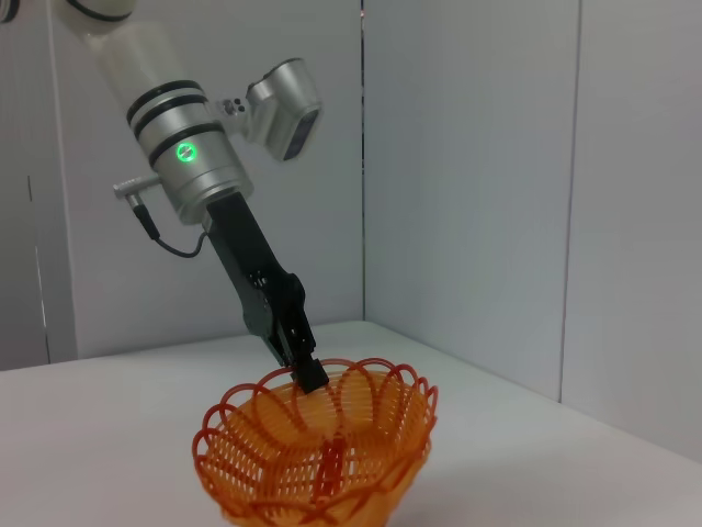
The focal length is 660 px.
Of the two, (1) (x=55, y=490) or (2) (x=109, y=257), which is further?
(2) (x=109, y=257)

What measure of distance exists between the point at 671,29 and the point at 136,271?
651 millimetres

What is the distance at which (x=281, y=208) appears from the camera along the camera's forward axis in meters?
0.93

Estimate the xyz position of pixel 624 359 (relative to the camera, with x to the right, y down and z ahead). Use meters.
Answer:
(0.230, 0.082, 0.579)

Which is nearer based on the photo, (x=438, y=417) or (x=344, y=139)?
(x=438, y=417)

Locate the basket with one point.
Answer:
[318, 457]

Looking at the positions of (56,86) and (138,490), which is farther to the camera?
(56,86)

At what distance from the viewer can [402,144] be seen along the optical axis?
87.8 centimetres

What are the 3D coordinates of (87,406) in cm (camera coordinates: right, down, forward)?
(-26.6, 13.9, 65.7)

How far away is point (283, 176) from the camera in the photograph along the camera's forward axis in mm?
927

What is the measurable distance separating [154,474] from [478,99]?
49.5cm

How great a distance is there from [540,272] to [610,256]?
0.09m

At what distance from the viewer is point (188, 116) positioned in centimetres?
41.2

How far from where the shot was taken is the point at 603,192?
1.911 ft

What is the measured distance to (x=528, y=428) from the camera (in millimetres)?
596

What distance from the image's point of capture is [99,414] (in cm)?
63.7

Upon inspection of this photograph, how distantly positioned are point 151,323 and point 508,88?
52.8 cm

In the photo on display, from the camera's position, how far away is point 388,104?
89.9cm
